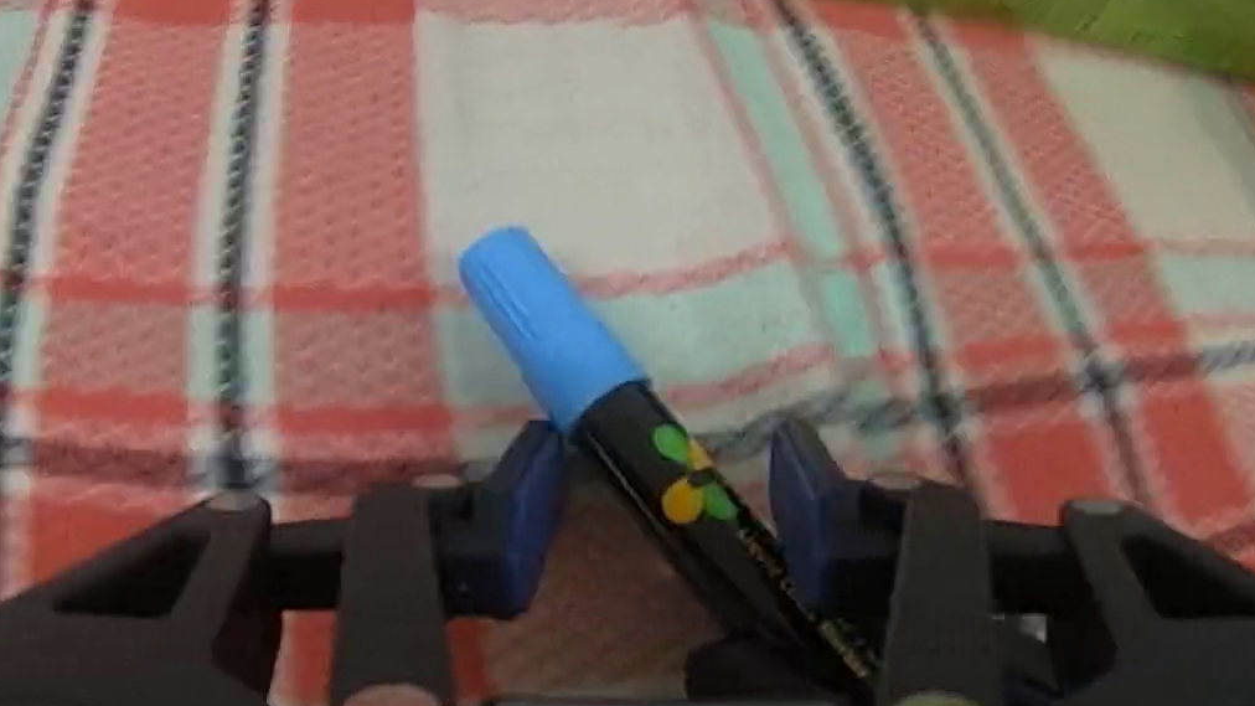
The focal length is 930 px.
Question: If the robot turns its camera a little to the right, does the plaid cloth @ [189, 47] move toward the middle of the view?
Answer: No

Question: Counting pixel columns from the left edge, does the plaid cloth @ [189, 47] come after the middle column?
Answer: No

